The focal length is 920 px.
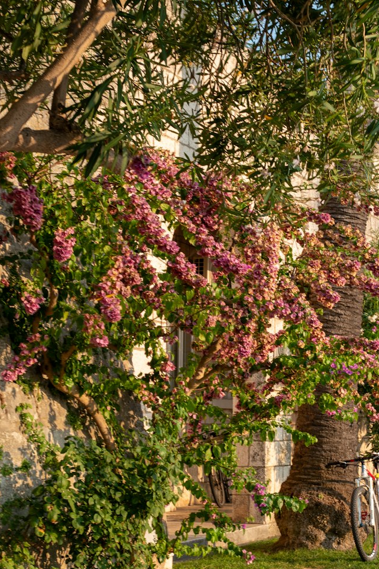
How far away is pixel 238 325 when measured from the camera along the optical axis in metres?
8.21

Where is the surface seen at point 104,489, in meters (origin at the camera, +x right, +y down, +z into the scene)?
(-0.64, 1.55, 6.94)

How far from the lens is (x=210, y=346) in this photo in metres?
8.45

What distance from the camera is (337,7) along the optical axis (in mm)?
7080

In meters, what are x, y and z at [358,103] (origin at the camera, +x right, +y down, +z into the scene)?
(1.31, -1.40, 7.15)

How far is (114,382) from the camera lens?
7611 millimetres

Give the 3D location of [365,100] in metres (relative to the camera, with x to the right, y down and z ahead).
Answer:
(1.28, -1.33, 6.71)

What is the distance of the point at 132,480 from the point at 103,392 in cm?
105

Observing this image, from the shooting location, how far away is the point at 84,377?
7.87 metres

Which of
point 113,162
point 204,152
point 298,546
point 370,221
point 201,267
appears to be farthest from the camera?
point 370,221

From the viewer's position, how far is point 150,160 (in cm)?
744

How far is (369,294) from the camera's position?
1106 cm

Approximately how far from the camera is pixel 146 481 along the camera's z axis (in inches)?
285

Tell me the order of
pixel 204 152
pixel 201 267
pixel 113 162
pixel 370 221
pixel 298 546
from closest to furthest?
pixel 113 162 < pixel 204 152 < pixel 298 546 < pixel 201 267 < pixel 370 221

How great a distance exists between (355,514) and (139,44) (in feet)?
21.4

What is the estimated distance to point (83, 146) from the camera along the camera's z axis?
5.49m

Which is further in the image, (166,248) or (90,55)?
(90,55)

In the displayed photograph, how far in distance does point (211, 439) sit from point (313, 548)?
3682mm

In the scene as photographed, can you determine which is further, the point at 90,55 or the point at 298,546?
the point at 298,546

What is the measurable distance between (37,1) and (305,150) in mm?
3008

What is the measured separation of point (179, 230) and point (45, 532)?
182 inches

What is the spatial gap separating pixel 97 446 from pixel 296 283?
280 cm

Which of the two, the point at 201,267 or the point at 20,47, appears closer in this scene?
the point at 20,47
